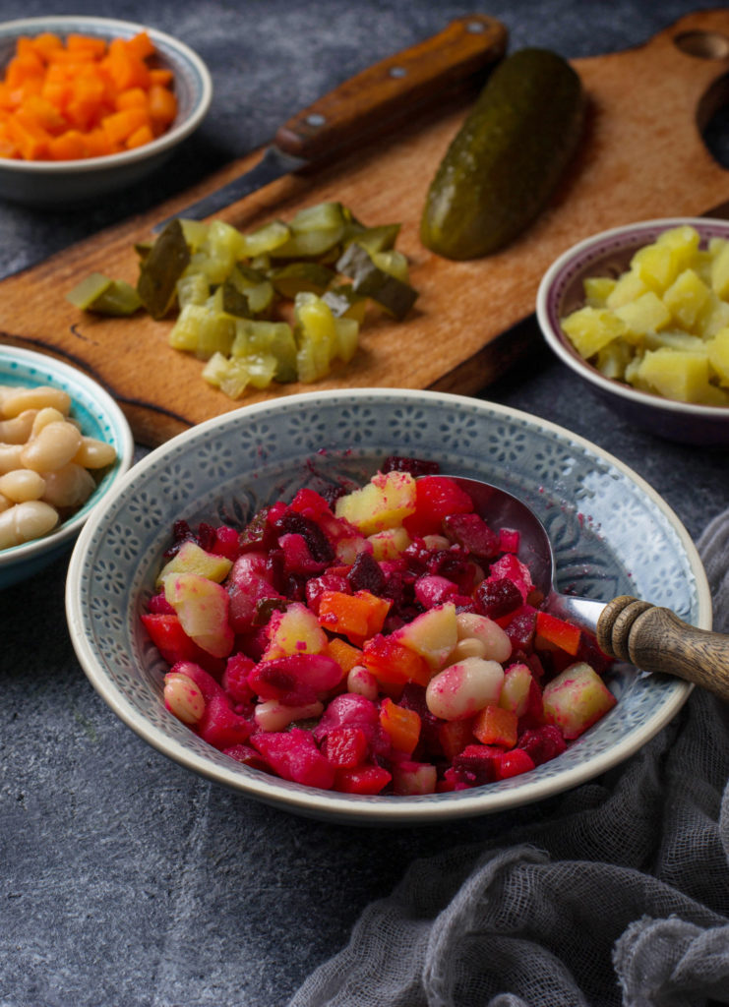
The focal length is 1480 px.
- distance from the pickled gherkin slice located at (163,269) to the white bowl with blue rim located at (358,449)? Answer in meters. Tell me briefly.
- Estimated: 0.12 metres.
- What's the camera's distance to the whole pickled cucumber located at (505,157)? Answer in meters. Tell me briefly.
- 0.54 metres or so.
- I want to know how far point (65,454) is from the camera. Answer in meters. Tell me briefly.
- Estimated at 0.42 metres.
